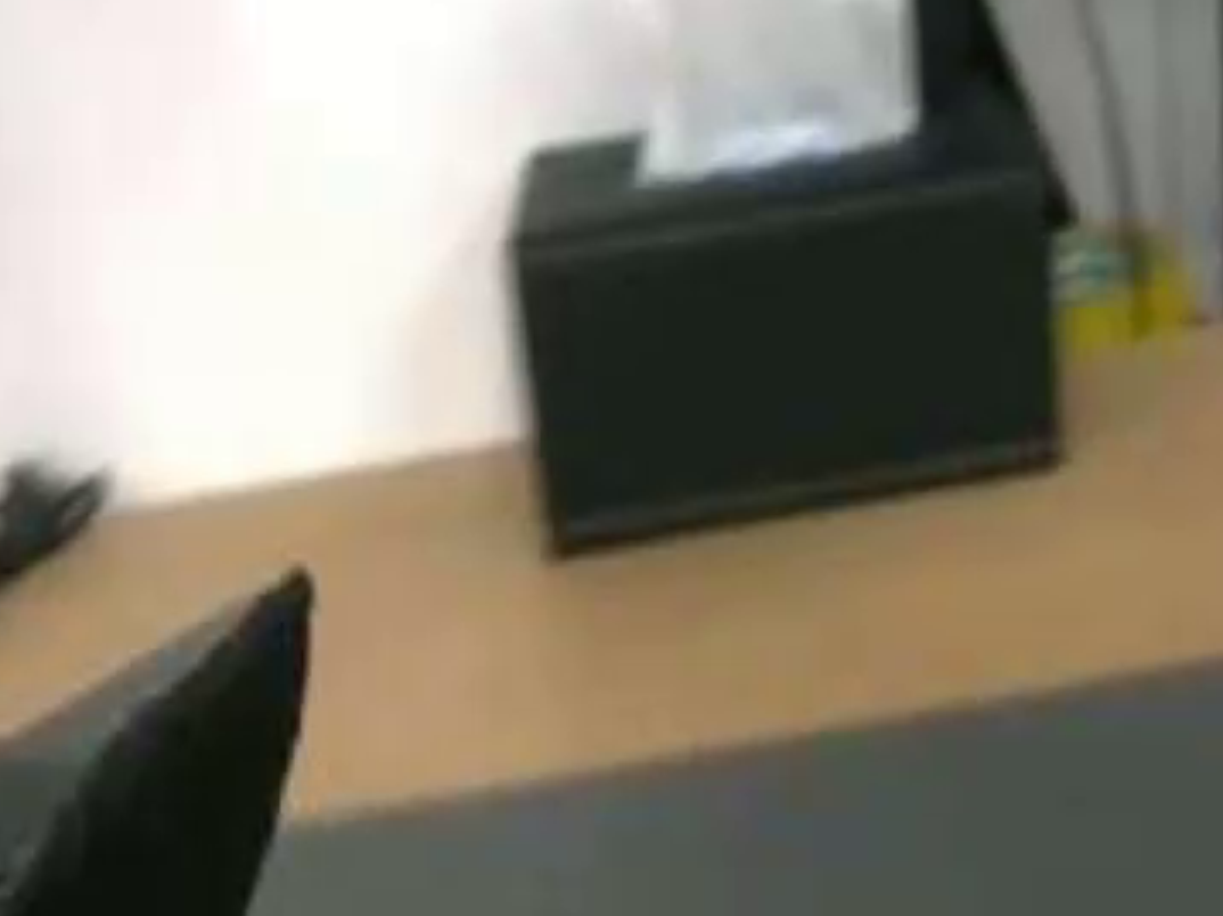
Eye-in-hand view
### What is the depth value of the black tissue box?
About 61.5 cm.

### The black tissue box: how long?
About 19.4 cm.

